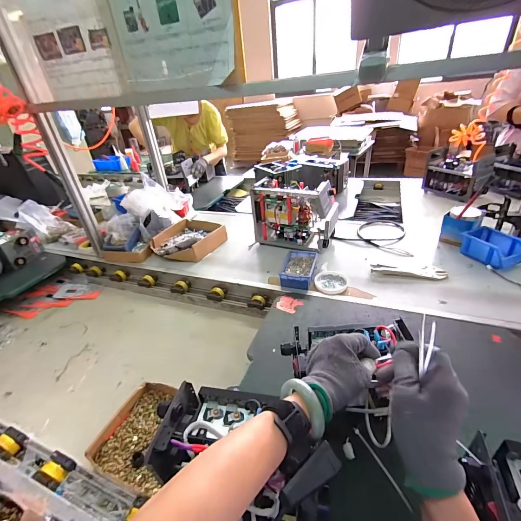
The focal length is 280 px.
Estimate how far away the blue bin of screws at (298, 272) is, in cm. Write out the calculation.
Opposite edges: (298, 250), (298, 290)
Real size ≈ 12.7 cm
Size in the image = 290 − 250 = 40 px
Distance = focal length × real size ÷ size in the image = 280 × 12.7 ÷ 40 = 88.9 cm
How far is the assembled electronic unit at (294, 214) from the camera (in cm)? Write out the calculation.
Opposite edges: (252, 214), (338, 214)
Real size ≈ 32.3 cm
Size in the image = 338 − 252 = 86 px
Distance = focal length × real size ÷ size in the image = 280 × 32.3 ÷ 86 = 105.2 cm
